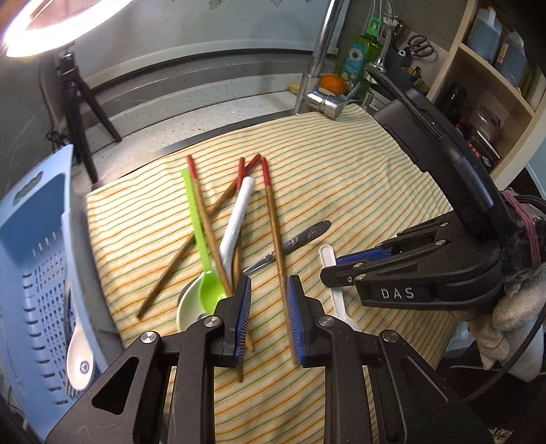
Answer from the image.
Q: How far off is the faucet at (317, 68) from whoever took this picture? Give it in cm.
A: That's 28.2 centimeters.
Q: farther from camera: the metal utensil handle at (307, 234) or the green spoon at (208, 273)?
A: The metal utensil handle, I'd say.
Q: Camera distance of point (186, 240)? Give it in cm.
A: 17.8 centimeters, roughly.
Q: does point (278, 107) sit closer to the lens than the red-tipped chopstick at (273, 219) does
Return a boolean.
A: false
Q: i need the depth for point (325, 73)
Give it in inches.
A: Estimated at 18.9 inches.
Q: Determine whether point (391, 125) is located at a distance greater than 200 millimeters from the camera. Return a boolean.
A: false
